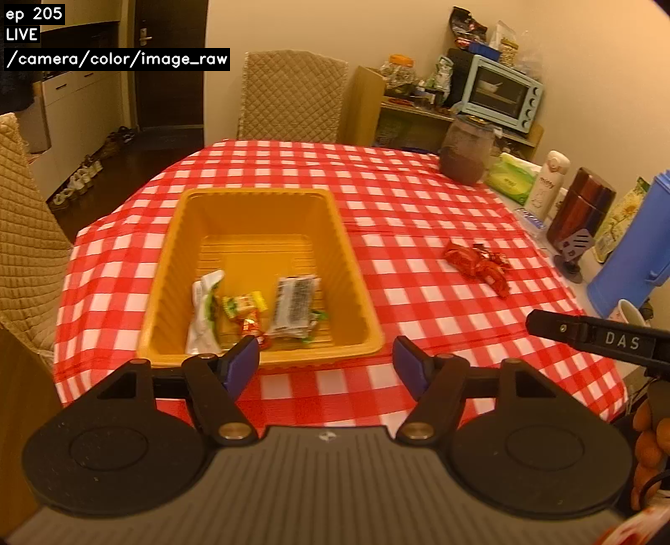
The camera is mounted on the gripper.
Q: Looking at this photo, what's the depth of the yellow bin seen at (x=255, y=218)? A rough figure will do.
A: 17 inches or so.
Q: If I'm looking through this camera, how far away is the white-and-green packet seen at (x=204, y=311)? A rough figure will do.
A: The camera is 12 inches from the white-and-green packet seen at (x=204, y=311).
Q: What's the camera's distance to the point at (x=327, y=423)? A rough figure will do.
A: Approximately 10 inches.
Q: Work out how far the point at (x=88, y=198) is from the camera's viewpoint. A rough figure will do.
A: 67 inches, roughly.
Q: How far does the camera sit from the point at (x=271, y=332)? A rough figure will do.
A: It's roughly 12 inches from the lens.
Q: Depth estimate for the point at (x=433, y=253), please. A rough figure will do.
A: Somewhere near 19 inches.
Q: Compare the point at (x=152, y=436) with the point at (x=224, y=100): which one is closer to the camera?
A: It looks like the point at (x=152, y=436) is nearer.
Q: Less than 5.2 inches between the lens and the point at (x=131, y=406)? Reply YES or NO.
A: YES
